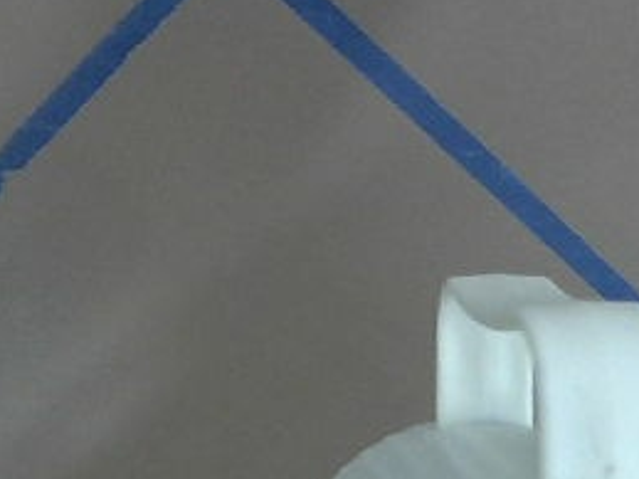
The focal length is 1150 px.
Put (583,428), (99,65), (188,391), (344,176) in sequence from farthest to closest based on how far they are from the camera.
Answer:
(188,391) → (344,176) → (99,65) → (583,428)

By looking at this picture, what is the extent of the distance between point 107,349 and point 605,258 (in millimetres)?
175

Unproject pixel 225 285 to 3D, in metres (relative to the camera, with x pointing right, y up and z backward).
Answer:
(-0.032, -0.015, -0.384)

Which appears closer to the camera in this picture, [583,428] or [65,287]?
[583,428]

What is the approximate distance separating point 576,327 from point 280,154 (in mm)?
200

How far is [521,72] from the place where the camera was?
36.4cm

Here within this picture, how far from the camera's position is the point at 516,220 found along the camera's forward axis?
39.0cm

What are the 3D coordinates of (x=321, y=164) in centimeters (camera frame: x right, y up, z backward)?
(0.1, 2.4, -36.8)

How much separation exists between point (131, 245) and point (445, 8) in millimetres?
124

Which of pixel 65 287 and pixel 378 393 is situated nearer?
pixel 65 287

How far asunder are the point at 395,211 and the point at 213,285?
0.066m

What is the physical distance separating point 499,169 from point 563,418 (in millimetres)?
218

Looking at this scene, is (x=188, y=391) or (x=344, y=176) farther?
(x=188, y=391)

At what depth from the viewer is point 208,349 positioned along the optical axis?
395 mm

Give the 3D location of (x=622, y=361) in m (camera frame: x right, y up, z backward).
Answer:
(0.044, -0.018, -0.171)

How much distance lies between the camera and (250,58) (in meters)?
0.347

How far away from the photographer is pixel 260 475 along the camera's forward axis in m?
0.426

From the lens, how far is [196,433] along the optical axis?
1.353ft

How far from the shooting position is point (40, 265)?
36.9 centimetres

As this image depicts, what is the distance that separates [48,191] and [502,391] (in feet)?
0.652

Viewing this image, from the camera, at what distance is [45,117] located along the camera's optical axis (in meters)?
0.345

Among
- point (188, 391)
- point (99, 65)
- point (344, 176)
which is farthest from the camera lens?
point (188, 391)

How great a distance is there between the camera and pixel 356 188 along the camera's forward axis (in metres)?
0.374
